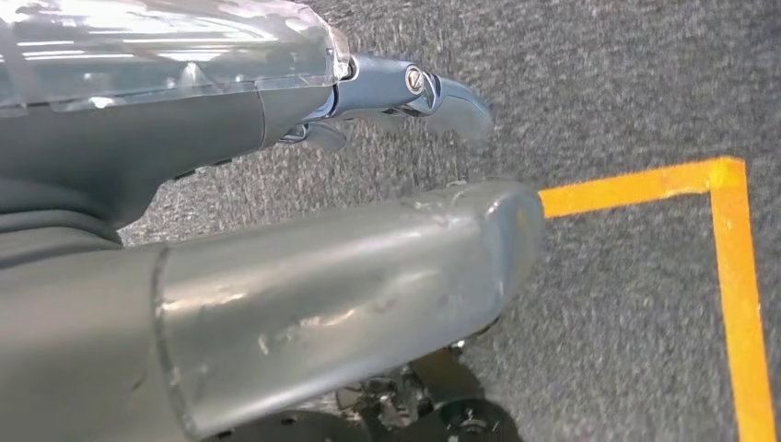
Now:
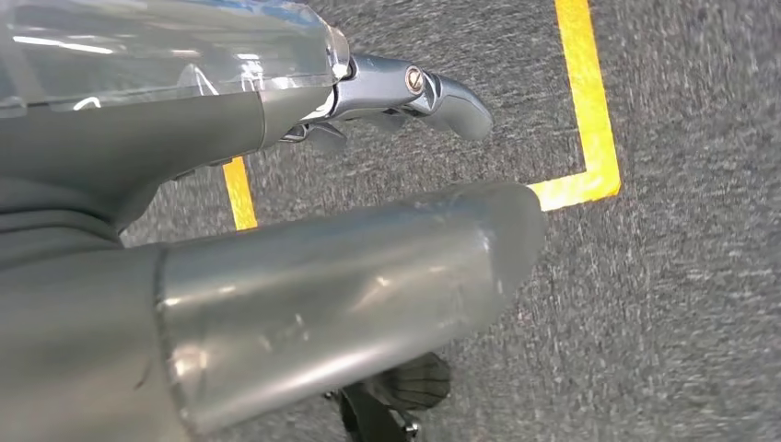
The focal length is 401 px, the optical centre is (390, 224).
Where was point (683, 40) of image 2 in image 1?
out of view
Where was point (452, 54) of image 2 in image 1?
out of view
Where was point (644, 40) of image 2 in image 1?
out of view
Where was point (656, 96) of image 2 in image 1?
out of view
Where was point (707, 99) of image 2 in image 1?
out of view
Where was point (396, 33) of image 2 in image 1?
out of view
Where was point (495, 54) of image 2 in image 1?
out of view
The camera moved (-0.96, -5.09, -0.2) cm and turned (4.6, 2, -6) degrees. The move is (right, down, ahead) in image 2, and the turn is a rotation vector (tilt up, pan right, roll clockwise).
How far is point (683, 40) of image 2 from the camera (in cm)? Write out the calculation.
Same point in image 1: out of view, so can't triangulate
Depth: about 39.8 cm
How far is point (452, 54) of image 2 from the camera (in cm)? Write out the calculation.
Same point in image 1: out of view, so can't triangulate
Depth: about 45.4 cm
